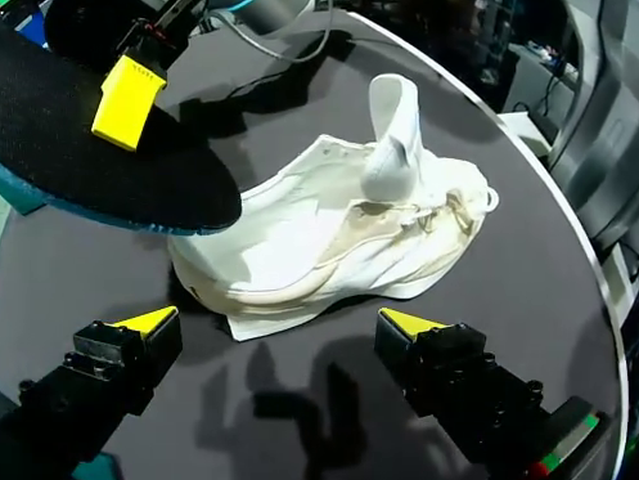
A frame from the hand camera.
farther one between point (x=316, y=22) and the shoe @ (x=338, y=236):
point (x=316, y=22)
less depth (point (x=274, y=225) vs point (x=79, y=97)):
point (x=79, y=97)
dist point (x=316, y=22) to the shoe @ (x=338, y=236) (cm):
78
